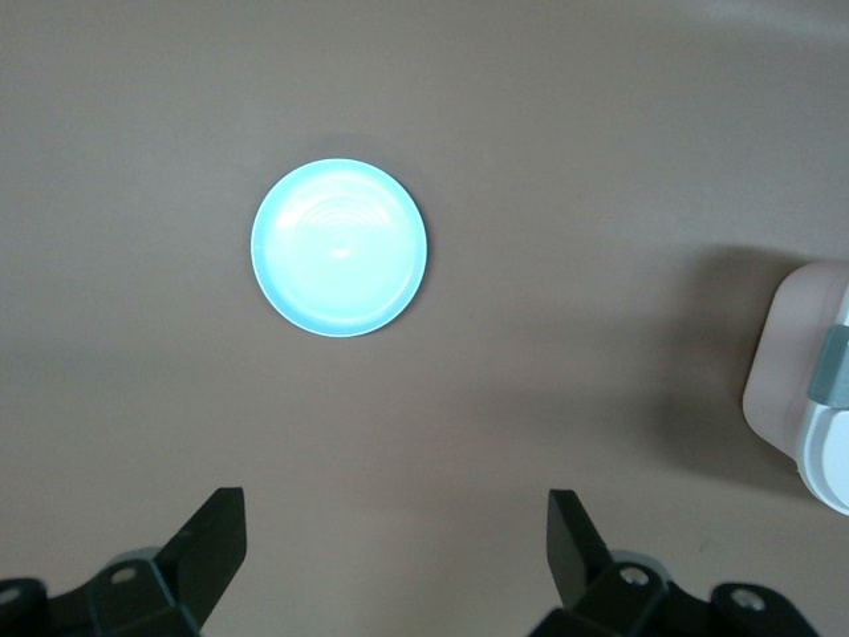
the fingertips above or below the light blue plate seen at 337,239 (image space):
below
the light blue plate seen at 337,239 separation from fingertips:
42 cm
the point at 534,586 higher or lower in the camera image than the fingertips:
lower
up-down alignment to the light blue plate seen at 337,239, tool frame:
12 cm up
